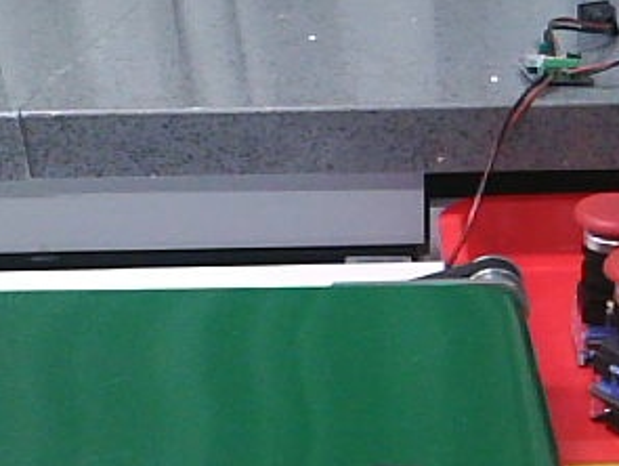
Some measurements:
Can you see whether the point at [332, 454] or the red tray at [523, 236] is farther from the camera? Answer in a sentence. I think the red tray at [523, 236].
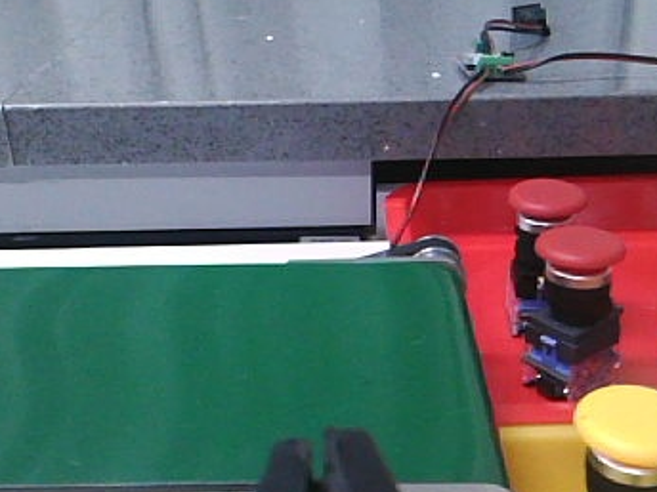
Can you see whether the point at [537, 115] or the green conveyor belt at [88, 374] is farther from the camera? Answer in a sentence. I think the point at [537, 115].
